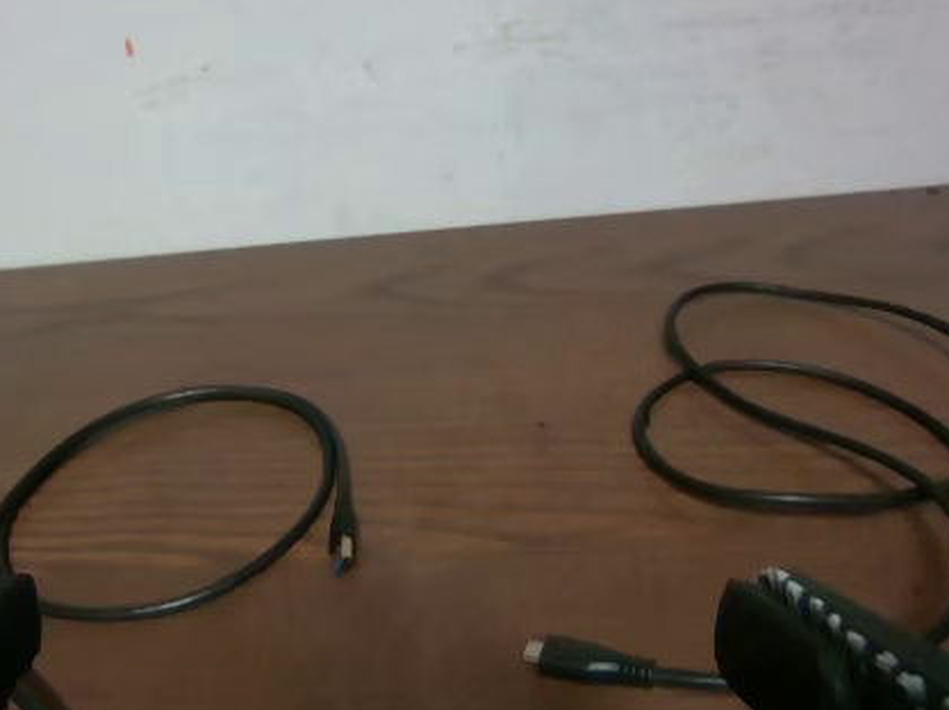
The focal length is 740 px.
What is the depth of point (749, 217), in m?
0.582
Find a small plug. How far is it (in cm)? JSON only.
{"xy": [570, 658], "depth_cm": 26.9}
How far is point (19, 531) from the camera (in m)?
0.367
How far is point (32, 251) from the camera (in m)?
0.646
